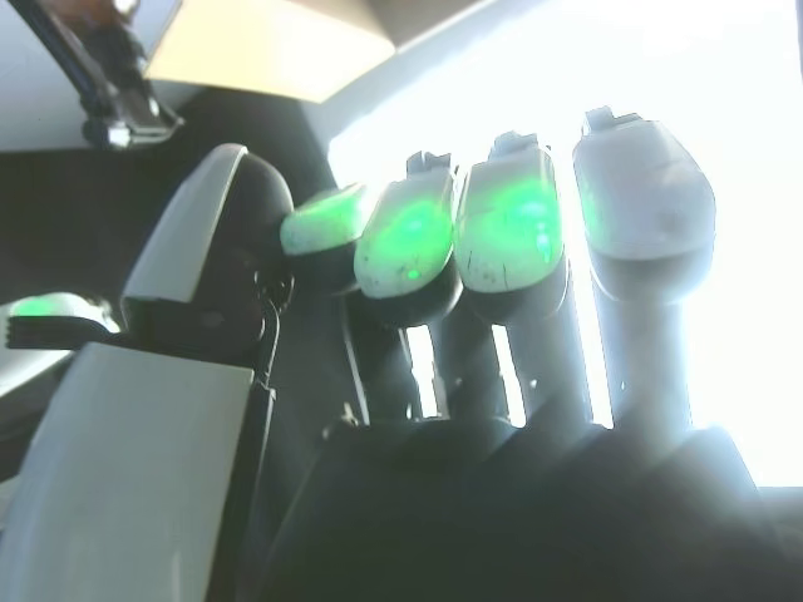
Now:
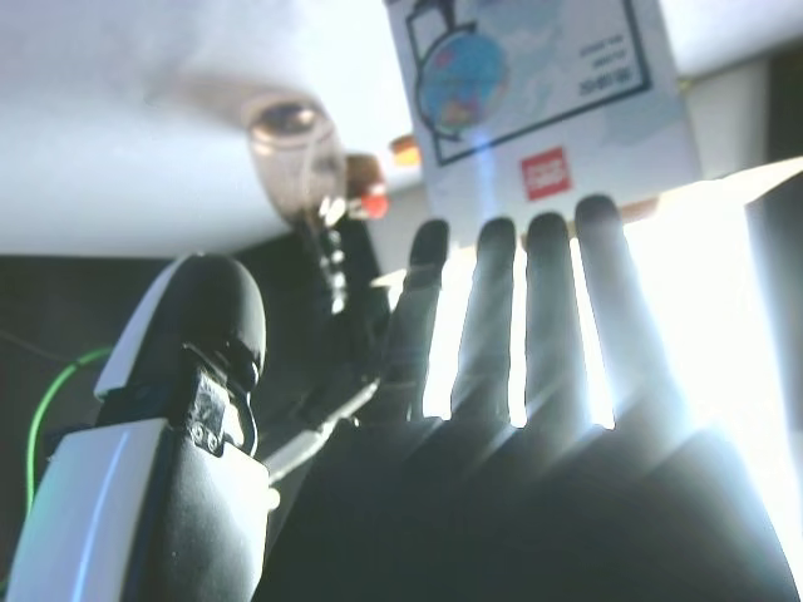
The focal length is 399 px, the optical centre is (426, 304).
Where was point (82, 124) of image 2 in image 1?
out of view
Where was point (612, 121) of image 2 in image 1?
out of view
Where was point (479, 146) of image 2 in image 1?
out of view
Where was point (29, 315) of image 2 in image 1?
out of view
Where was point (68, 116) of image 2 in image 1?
out of view
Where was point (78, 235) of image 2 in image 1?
out of view
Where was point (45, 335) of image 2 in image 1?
out of view
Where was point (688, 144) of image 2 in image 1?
out of view
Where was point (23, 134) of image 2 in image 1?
out of view
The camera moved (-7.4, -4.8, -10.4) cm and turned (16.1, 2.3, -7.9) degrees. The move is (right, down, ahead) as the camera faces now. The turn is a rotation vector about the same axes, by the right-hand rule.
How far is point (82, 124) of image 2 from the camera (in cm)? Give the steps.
In image 1: out of view, so can't triangulate
Depth ≈ 24.7 cm
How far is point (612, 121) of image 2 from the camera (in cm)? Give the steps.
In image 1: out of view, so can't triangulate
Depth ≈ 20.0 cm
